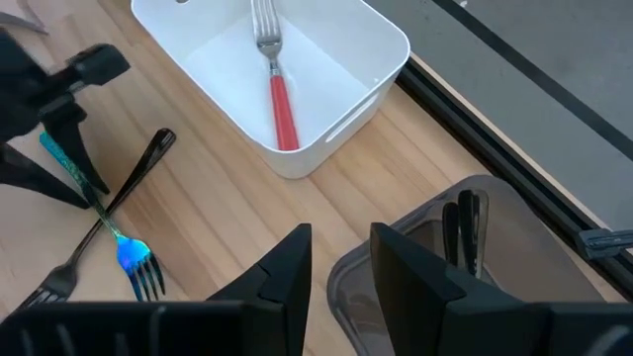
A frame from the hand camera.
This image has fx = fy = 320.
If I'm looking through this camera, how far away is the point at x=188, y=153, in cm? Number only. 29.8
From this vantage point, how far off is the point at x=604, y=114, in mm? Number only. 1231
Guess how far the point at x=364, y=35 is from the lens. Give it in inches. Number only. 10.8
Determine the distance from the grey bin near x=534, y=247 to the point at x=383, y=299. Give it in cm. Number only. 24.4
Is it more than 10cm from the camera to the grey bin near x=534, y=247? yes
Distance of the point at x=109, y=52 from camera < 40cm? yes
